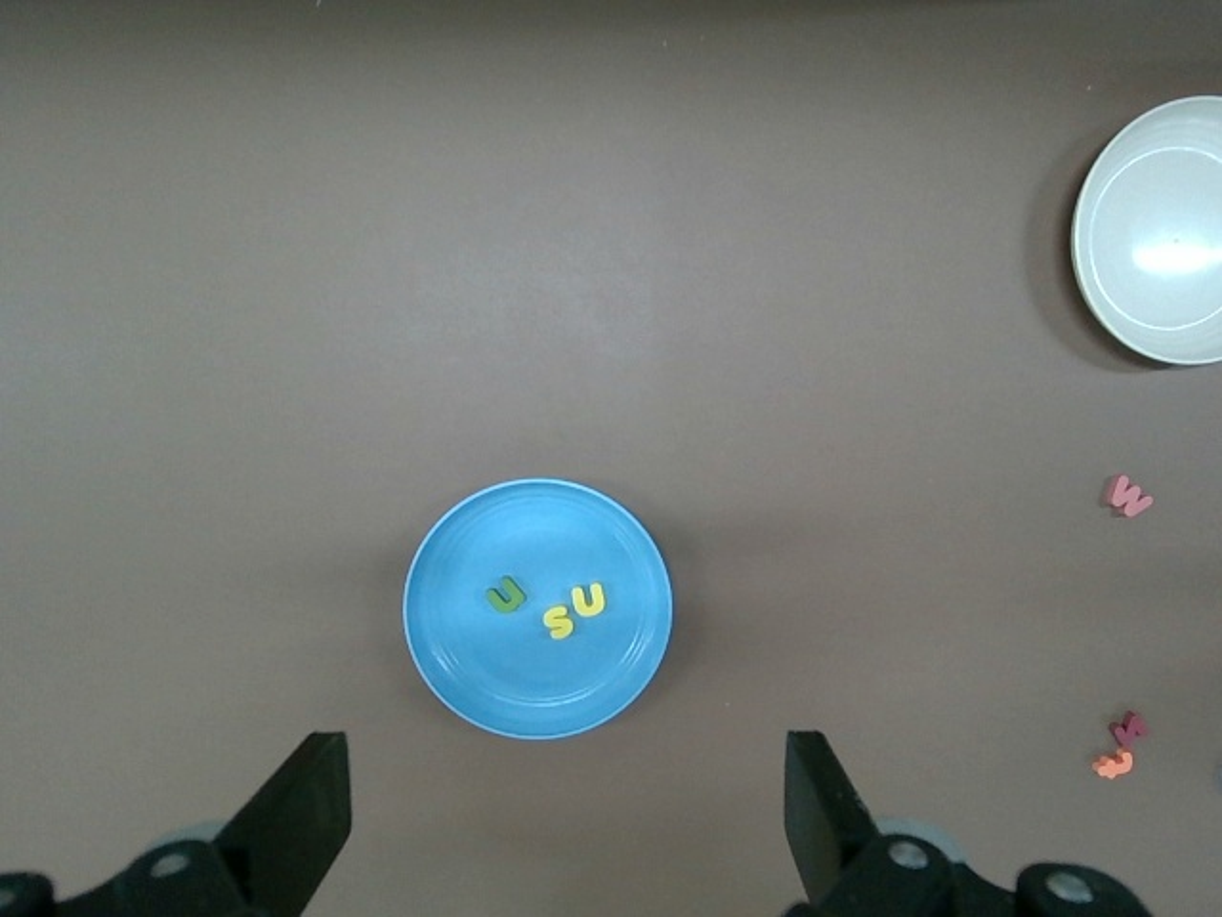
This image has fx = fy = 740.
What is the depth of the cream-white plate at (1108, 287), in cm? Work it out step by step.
True size: about 18.3 cm
Edges: (1145, 113), (1145, 358)
Size in the image = 358 - 113 = 245 px
Depth = focal length * true size / size in the image = 740 * 18.3 / 245 = 55.3 cm
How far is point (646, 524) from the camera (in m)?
0.569
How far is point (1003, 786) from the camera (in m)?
0.611
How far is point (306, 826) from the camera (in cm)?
12.9
